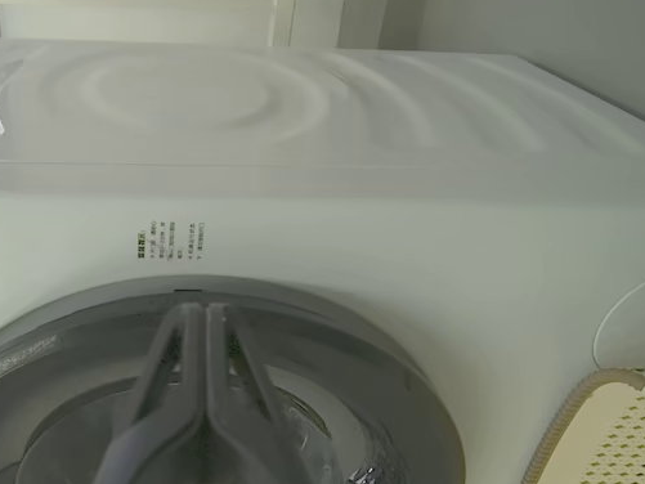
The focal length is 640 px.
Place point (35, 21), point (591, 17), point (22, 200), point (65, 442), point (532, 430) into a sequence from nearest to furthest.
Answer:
point (22, 200), point (65, 442), point (532, 430), point (591, 17), point (35, 21)

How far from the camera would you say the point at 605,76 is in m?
0.78

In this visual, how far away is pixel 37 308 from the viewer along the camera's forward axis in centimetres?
43.6

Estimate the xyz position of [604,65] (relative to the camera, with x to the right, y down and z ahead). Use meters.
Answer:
(0.304, -0.195, 0.783)

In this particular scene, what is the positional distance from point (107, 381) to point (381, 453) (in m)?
0.24

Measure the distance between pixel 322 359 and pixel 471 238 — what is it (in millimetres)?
140

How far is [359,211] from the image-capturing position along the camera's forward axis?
46.6cm

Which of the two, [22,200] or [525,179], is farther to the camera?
[525,179]

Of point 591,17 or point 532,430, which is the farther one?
point 591,17

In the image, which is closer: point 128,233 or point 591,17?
point 128,233

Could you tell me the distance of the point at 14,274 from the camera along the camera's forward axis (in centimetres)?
42.0

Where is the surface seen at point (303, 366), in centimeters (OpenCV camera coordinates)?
(-1.6, 9.3, 47.4)

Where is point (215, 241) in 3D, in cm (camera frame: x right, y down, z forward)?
(-7.7, -0.1, 44.5)

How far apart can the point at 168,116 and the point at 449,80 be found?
35.9 centimetres

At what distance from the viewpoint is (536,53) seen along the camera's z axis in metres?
0.91

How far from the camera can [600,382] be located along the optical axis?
553 millimetres

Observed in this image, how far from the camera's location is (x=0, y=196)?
1.294ft

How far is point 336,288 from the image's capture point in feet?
1.60

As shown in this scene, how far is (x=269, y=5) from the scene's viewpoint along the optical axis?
1331mm

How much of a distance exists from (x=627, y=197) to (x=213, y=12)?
100.2cm

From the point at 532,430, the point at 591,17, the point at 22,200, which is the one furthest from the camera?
the point at 591,17

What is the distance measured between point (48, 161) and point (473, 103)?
0.44 meters

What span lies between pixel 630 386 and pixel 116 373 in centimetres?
39.7
